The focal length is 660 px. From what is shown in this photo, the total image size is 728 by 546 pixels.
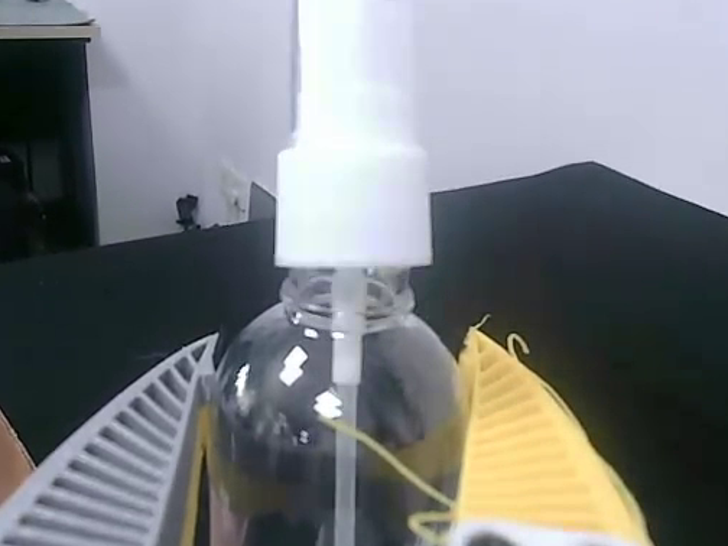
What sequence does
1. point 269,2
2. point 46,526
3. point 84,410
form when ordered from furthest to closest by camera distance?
point 269,2 > point 84,410 > point 46,526

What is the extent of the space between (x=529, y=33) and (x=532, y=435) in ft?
2.809

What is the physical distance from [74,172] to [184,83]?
14.24 inches

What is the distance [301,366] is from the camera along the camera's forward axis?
103mm

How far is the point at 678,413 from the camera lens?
434mm

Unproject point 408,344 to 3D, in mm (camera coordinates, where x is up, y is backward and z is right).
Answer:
(-11, -107, 7)

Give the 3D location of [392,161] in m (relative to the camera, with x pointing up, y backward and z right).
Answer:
(0.018, -0.103, 0.004)

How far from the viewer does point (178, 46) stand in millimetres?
1631

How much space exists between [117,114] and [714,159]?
1.418 metres

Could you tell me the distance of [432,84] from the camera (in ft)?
3.336

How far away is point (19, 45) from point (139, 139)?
0.386 meters

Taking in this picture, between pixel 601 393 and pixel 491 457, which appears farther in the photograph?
pixel 601 393

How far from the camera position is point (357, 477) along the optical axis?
0.324 ft

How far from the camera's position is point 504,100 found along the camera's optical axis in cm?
91.7

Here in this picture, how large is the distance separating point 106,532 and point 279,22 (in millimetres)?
1362

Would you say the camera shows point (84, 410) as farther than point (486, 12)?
No

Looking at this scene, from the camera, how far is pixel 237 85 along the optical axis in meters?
1.540

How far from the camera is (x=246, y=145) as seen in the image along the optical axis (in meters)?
1.577

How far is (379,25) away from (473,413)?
0.064 metres

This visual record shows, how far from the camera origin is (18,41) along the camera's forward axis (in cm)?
138.7

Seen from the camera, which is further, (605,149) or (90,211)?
(90,211)

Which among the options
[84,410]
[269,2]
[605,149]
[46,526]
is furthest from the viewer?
[269,2]

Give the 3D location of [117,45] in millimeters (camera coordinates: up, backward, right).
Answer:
(571, -1602, -618)
